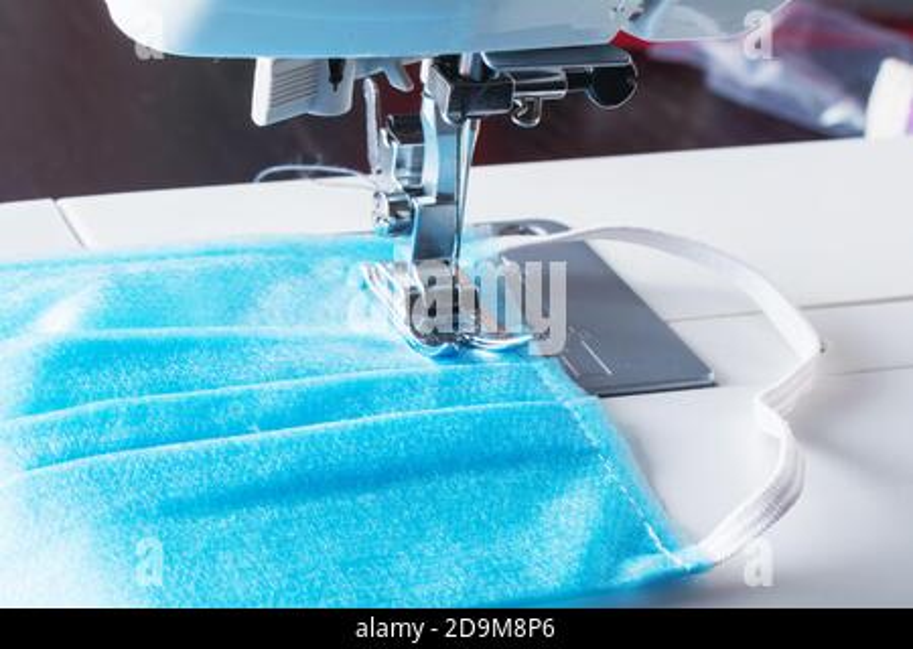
The presser foot located at (437,309) is roughly 1.6 centimetres across.
The presser foot located at (437,309) lies at roughly 48.5 centimetres from the camera.
The range from the camera to the white elastic ear loop located at (763,402) is 47.5 centimetres.
